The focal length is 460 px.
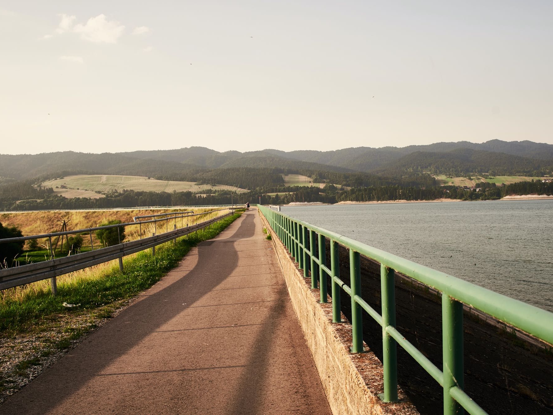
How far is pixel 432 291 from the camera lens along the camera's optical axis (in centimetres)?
1321

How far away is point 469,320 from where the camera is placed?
10959 millimetres

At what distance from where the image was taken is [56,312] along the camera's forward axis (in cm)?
806

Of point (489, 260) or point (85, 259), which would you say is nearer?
point (85, 259)

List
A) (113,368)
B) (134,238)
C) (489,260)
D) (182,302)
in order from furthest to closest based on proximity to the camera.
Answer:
(489,260) → (134,238) → (182,302) → (113,368)

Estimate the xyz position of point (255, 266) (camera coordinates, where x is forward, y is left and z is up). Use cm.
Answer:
(1352, 62, -171)

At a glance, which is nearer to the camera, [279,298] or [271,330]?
[271,330]

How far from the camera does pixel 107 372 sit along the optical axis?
5.22 metres

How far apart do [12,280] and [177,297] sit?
2.89 metres

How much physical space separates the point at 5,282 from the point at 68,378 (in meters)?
3.51

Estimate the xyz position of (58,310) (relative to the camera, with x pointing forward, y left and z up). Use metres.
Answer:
(8.16, 3.78, -1.78)

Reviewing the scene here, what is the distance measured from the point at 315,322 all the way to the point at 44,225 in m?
62.3

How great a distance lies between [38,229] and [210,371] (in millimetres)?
54713

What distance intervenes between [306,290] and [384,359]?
3.53 m

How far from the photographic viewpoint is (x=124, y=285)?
10.5 metres

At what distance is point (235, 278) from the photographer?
11507 millimetres

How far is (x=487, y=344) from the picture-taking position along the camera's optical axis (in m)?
9.01

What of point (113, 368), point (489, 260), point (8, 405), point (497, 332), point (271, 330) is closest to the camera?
point (8, 405)

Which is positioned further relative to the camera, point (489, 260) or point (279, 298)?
point (489, 260)

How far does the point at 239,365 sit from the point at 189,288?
17.1 feet

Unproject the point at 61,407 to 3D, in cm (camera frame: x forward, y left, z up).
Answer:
(430, 196, -183)

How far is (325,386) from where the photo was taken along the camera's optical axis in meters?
4.57

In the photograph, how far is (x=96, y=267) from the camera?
44.0 ft
